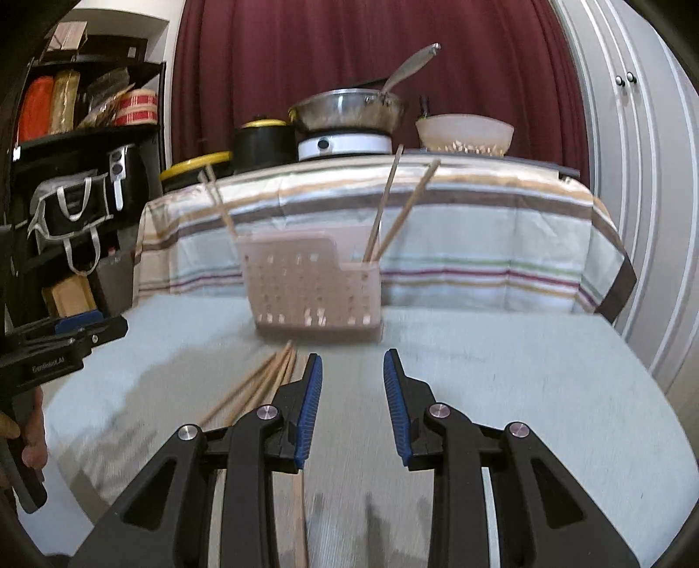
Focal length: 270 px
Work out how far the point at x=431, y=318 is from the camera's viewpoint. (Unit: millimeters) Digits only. 388
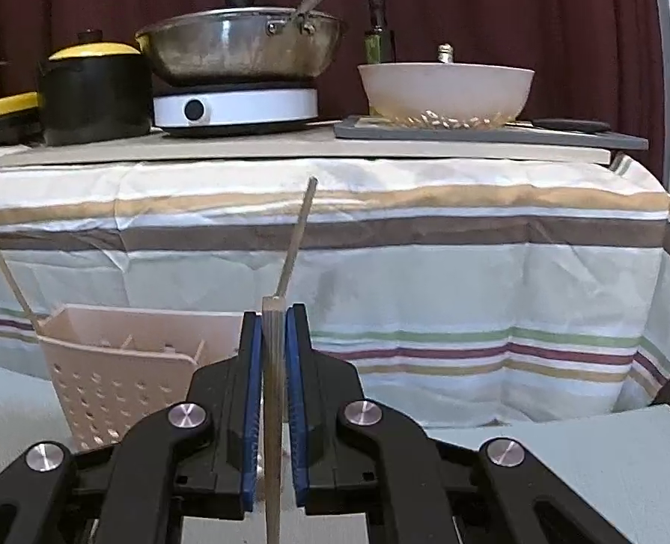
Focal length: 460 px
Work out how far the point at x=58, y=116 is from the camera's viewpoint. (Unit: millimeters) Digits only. 632
